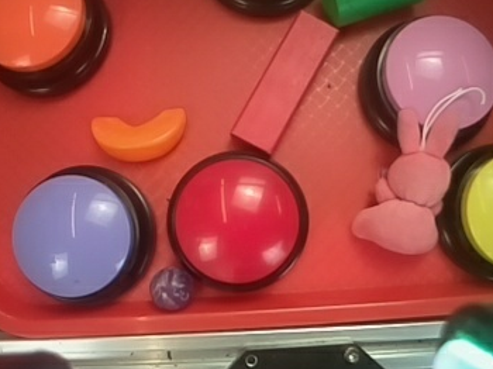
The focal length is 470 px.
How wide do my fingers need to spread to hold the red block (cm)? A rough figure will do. About 3 centimeters.
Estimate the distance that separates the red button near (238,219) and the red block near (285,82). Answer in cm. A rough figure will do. About 9 centimeters.
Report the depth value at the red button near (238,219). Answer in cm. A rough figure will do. About 26 centimeters.
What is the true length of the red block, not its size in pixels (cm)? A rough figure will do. About 9 centimeters.
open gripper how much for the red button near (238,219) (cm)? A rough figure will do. About 8 centimeters.
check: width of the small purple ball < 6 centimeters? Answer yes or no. Yes.
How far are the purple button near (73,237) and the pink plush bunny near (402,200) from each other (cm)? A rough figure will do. About 19 centimeters.
